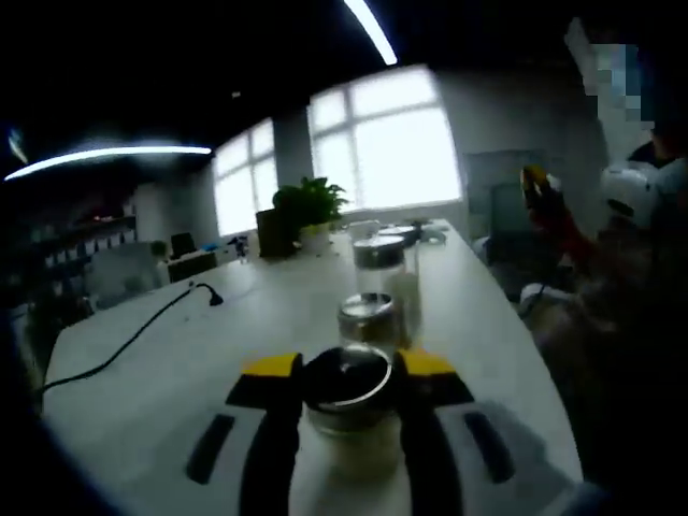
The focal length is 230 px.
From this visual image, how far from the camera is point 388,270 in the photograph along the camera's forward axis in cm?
22.2

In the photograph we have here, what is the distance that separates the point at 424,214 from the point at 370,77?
1.920 metres

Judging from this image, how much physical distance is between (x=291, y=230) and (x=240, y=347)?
876 millimetres

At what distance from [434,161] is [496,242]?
1.540 metres

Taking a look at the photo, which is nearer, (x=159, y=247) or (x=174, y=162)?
(x=159, y=247)

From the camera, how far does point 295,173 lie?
118.25 inches

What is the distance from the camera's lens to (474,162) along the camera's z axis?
5.816 feet

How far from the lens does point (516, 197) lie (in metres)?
1.052

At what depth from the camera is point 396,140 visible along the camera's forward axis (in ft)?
7.680

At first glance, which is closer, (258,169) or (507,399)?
(507,399)

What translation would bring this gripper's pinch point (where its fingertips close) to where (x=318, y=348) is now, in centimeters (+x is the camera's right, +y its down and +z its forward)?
(-3.6, 6.4, 13.6)

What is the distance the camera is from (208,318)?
38.6 centimetres

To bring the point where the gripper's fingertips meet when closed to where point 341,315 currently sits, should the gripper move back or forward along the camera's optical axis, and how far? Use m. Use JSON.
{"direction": "forward", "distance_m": 0.036}

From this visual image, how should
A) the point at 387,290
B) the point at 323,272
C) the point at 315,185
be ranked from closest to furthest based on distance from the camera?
the point at 387,290
the point at 323,272
the point at 315,185

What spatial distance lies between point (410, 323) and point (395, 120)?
264.9cm

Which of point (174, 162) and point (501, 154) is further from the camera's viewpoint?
point (174, 162)

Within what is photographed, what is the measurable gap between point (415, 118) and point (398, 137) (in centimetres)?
31.5

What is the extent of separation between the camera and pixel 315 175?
2876 millimetres

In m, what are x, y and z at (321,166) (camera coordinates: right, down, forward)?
(-0.375, -1.193, 2.808)

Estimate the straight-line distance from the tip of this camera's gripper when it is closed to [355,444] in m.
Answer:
0.085

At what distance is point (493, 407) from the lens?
4.63 inches

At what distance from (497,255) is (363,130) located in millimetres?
2188

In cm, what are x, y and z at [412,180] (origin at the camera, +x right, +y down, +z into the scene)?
(70.1, -86.0, 238.3)

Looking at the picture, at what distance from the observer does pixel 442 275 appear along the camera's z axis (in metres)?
0.457

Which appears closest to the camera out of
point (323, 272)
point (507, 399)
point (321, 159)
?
point (507, 399)

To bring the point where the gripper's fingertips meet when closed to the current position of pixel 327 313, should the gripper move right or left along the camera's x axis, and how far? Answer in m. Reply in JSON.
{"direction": "left", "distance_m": 0.035}

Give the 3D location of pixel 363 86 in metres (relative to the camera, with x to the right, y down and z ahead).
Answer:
(0.175, -2.181, 2.297)
